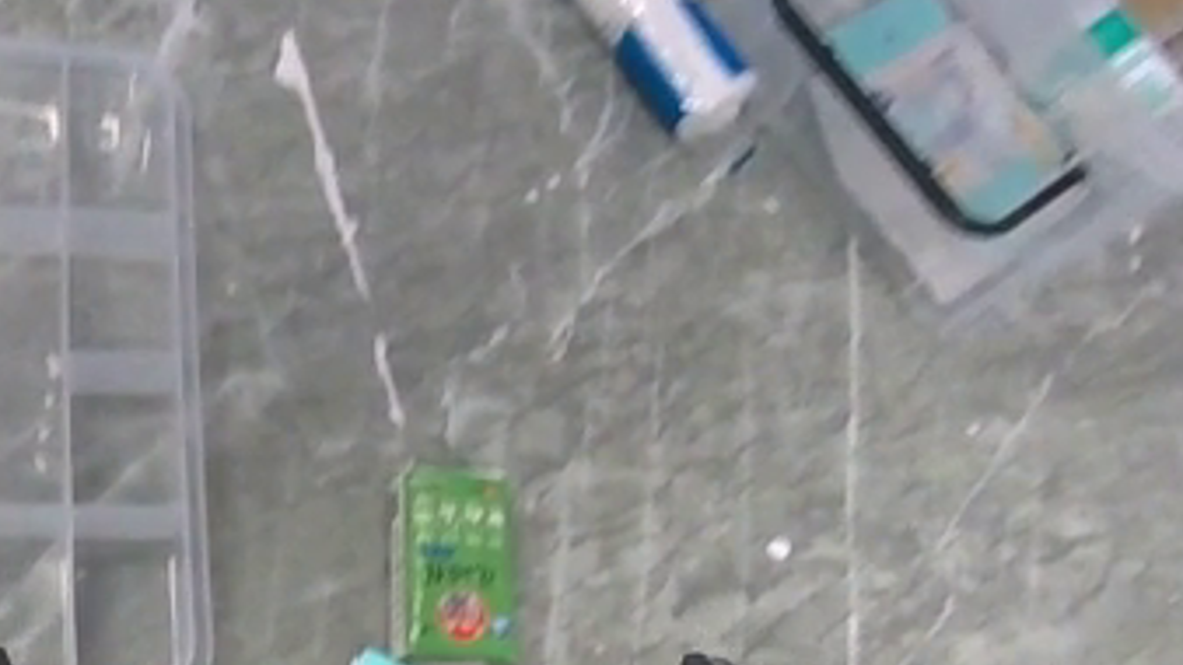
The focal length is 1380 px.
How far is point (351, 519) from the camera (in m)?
0.416
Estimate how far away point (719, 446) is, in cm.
45.9
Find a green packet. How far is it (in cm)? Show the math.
Pixel: (456, 621)
Edges: (393, 568), (516, 568)
Size in pixels = 516 - 393 = 123 px
Actual size ≈ 3.6 cm
Distance = focal length * actual size / size in pixels = 1380 * 3.6 / 123 = 40.4 cm
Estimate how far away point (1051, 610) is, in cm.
47.5
